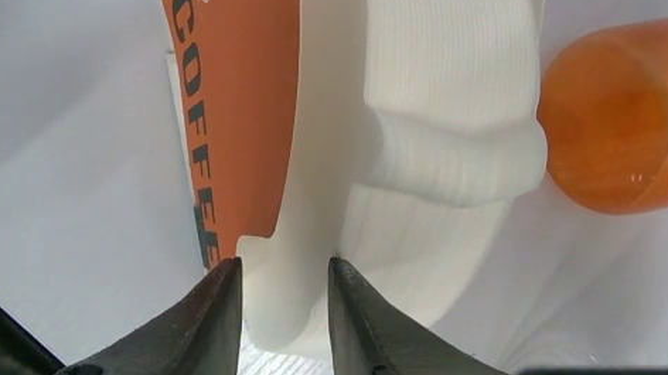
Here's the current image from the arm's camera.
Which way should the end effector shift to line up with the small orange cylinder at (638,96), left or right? right
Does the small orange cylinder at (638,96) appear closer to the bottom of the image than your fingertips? no
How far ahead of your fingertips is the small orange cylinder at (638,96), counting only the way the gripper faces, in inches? 3.5
